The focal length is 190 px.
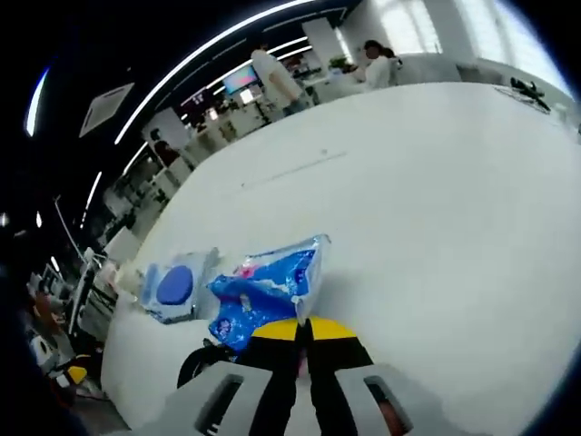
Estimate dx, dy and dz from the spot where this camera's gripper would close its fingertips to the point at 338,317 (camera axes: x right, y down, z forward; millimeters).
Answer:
(23, 26, 27)

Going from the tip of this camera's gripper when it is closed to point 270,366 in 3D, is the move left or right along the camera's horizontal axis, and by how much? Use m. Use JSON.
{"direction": "left", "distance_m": 0.023}

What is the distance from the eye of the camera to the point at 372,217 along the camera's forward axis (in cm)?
21.6

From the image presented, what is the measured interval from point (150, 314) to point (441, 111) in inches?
32.57

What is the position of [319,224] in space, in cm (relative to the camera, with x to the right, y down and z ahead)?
(2.5, -0.2, 24.5)

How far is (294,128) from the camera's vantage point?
61.7 centimetres

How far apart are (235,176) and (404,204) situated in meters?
0.45

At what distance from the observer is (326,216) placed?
249 mm

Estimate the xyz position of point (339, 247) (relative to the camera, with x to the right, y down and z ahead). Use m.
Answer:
(0.044, 0.023, 0.207)

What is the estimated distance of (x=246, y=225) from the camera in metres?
0.31

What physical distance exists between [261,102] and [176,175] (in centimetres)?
207.6

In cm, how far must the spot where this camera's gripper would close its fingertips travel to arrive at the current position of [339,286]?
5.5

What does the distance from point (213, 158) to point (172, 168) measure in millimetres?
2904

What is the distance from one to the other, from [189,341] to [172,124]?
5.10 metres

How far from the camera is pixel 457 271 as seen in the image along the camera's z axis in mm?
128

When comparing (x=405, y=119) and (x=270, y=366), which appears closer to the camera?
(x=270, y=366)

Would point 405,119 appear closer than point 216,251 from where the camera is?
No

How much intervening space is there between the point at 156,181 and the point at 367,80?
387.6 cm

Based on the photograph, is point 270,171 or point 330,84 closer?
point 270,171

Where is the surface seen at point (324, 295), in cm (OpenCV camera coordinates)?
(2.4, 6.7, 17.5)

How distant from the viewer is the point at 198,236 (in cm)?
36.5

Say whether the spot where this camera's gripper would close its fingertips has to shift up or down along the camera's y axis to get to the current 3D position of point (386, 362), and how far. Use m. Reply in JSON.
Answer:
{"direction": "down", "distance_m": 0.051}

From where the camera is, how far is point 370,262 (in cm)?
17.9

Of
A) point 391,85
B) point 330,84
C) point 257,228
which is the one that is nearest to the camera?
point 257,228

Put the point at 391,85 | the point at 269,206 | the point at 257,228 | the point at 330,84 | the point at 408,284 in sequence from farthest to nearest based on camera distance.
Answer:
1. the point at 330,84
2. the point at 391,85
3. the point at 269,206
4. the point at 257,228
5. the point at 408,284

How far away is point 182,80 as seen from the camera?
3.11 meters

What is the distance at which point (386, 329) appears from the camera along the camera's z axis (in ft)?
0.42
